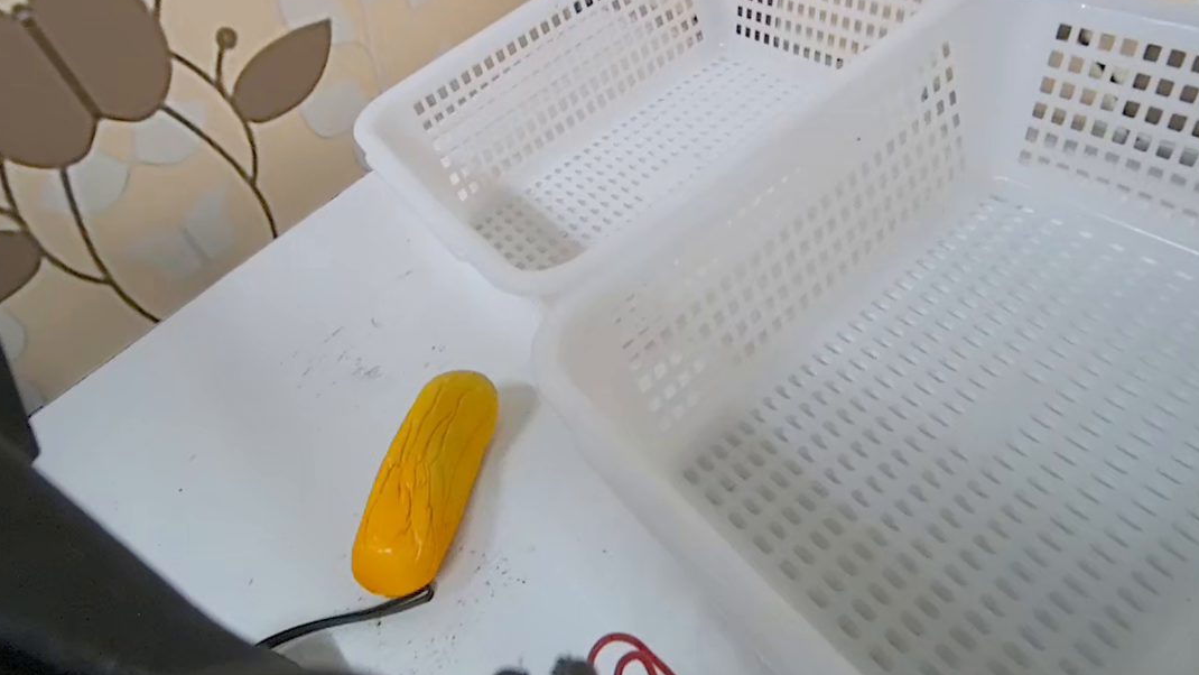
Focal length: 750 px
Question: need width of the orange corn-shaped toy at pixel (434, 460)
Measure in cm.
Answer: Maybe 4.8 centimetres.

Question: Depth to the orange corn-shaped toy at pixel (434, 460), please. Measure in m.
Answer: The orange corn-shaped toy at pixel (434, 460) sits about 0.396 metres away.

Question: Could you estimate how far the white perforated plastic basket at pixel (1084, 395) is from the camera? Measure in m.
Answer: It's 0.354 metres away.

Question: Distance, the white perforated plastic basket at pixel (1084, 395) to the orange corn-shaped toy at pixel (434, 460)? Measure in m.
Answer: That's roughly 0.315 metres.

